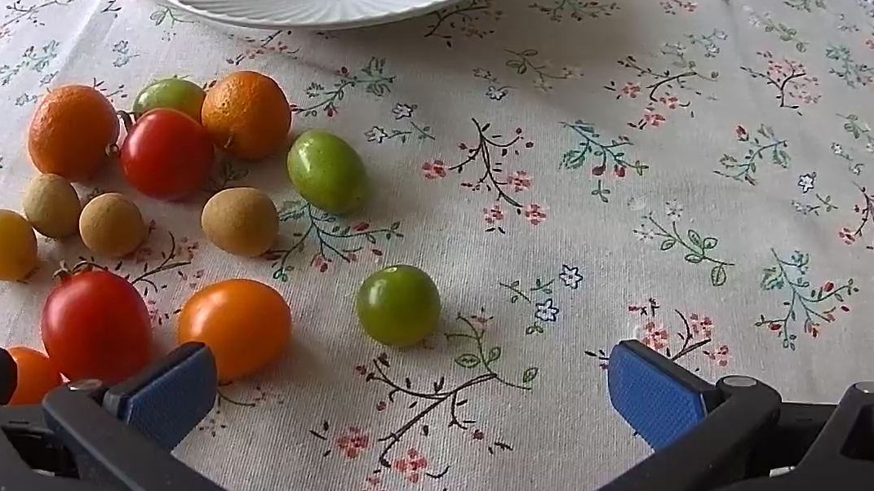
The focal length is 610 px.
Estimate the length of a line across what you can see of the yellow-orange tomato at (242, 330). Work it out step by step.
Actual size ~ 3.2 cm
Endpoints: (200, 290), (273, 360)
Size in the image = sqrt((273 - 200)**2 + (360 - 290)**2) = 101 px
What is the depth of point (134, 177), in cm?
21.8
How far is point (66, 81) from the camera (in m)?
0.279
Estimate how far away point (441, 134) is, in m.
0.257
